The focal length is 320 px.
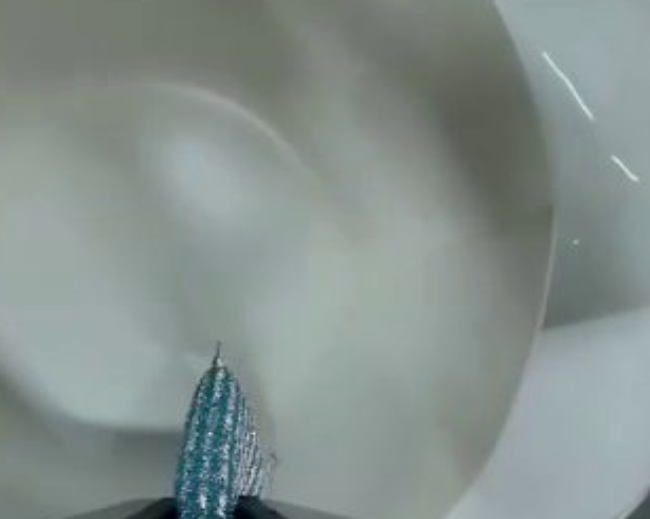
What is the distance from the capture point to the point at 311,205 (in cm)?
16.5

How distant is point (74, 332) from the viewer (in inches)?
4.15

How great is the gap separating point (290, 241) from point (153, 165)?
7.4cm

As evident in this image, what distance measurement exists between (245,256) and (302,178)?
4.8cm

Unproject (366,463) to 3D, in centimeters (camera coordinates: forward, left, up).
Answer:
(14.1, -2.6, -9.6)

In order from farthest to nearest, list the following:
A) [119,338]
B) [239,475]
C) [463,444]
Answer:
[463,444], [119,338], [239,475]

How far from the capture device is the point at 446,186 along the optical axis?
0.543 ft

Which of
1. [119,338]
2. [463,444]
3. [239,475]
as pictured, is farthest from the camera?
[463,444]

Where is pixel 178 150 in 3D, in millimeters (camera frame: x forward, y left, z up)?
(139, 64, 54)

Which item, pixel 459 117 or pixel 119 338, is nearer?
pixel 119 338

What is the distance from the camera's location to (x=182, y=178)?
0.458 ft

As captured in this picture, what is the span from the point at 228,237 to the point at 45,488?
151 mm

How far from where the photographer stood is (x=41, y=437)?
8.8 cm

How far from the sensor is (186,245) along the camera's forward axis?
0.138 metres

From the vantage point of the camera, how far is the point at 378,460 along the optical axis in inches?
5.58

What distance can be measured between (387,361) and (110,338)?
13.5 centimetres

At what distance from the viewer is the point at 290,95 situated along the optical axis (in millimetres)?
154

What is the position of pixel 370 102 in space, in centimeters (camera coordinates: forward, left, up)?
(15.6, -2.4, 7.4)

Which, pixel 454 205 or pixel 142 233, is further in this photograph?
pixel 454 205

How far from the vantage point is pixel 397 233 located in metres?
0.172

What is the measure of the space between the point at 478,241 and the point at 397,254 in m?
0.040

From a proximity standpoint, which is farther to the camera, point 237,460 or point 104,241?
point 104,241
